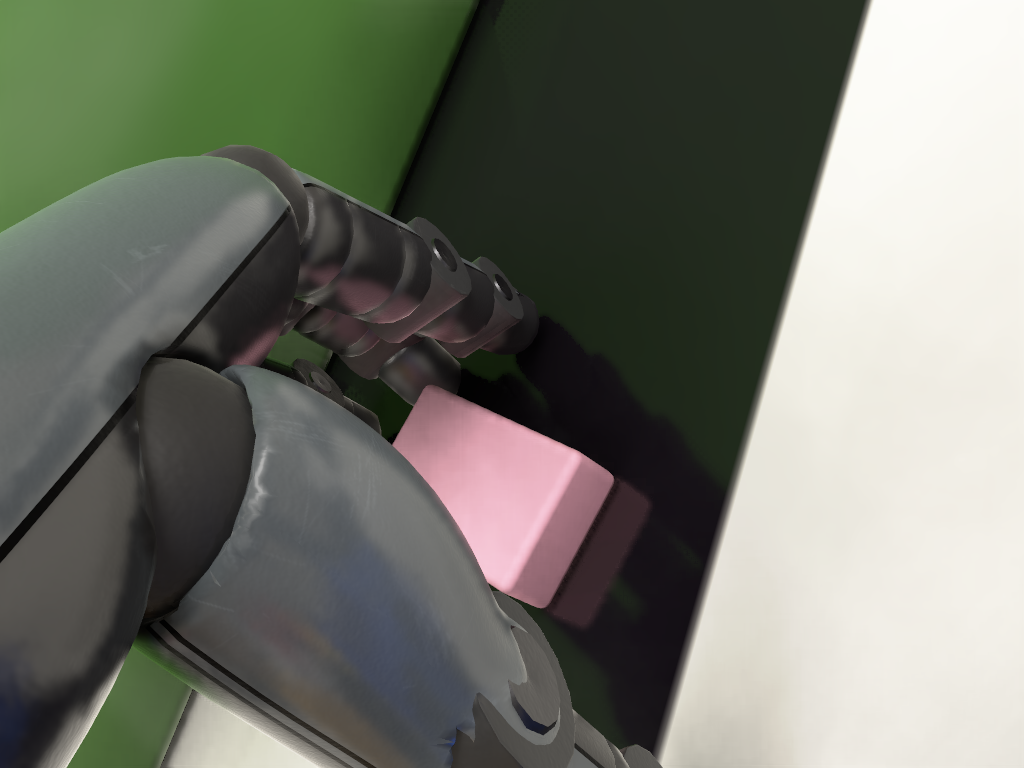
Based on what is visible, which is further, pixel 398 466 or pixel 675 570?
pixel 675 570

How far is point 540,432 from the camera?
0.676 ft

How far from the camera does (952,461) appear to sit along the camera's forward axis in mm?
151

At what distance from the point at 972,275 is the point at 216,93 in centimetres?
17.2

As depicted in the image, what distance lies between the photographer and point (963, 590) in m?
0.142

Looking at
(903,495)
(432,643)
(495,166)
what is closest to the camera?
(432,643)

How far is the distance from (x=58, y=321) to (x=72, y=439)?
0.013 m

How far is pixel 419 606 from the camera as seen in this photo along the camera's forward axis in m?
0.094

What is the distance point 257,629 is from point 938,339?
0.125 meters

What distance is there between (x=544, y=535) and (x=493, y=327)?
45 mm

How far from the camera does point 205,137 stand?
22.8 centimetres

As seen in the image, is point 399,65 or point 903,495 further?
point 399,65

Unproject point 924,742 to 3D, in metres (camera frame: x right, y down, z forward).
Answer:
(0.059, 0.052, 0.136)

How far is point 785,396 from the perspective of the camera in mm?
174

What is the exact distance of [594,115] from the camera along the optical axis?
24.0 centimetres

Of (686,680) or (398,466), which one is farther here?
(686,680)

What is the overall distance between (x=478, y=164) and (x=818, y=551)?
0.149 m

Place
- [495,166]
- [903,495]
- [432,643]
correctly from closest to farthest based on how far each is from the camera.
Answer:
1. [432,643]
2. [903,495]
3. [495,166]

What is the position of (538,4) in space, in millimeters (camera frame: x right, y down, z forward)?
(8, -111, 277)

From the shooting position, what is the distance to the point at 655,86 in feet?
0.758

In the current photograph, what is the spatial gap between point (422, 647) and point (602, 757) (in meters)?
0.039

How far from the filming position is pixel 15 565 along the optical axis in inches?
2.50

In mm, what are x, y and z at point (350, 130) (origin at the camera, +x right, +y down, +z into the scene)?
(-44, -69, 259)
